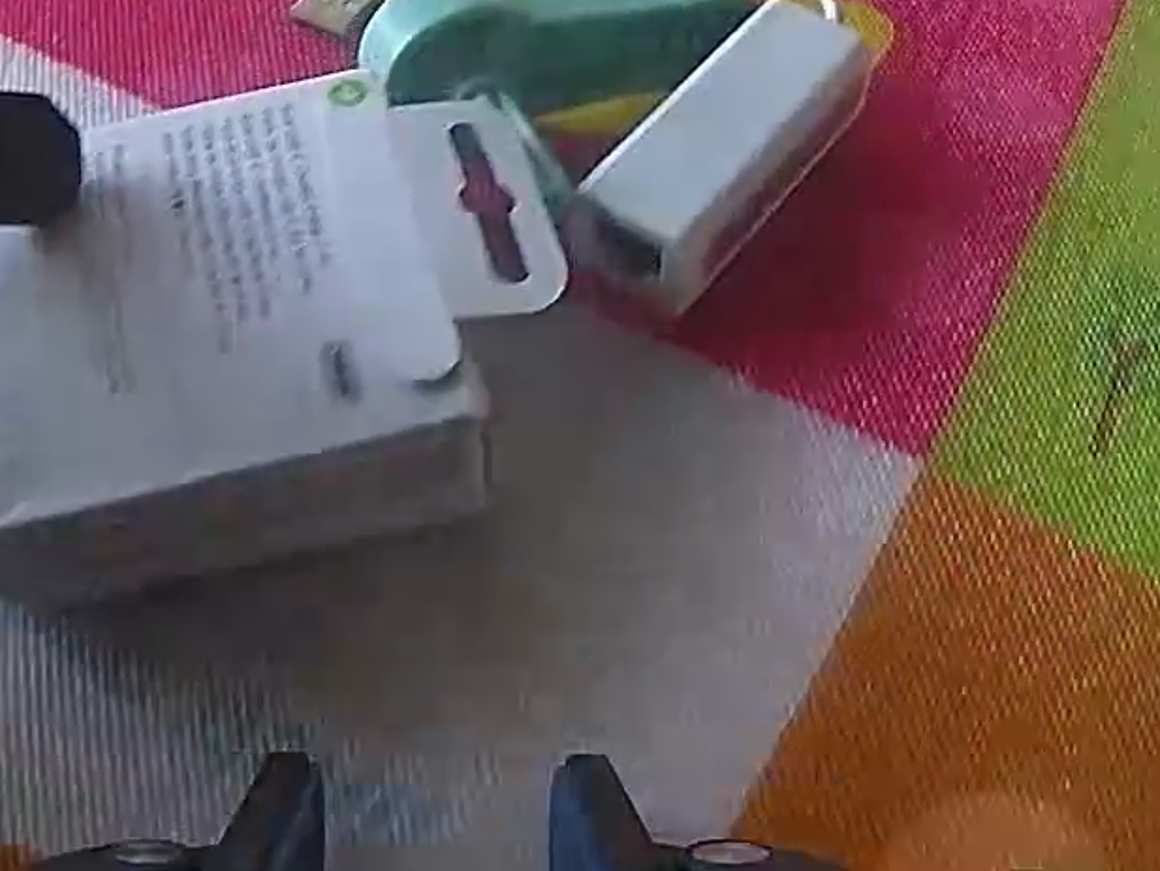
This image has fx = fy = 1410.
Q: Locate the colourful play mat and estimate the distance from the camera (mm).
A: x=1068, y=358, 204 millimetres
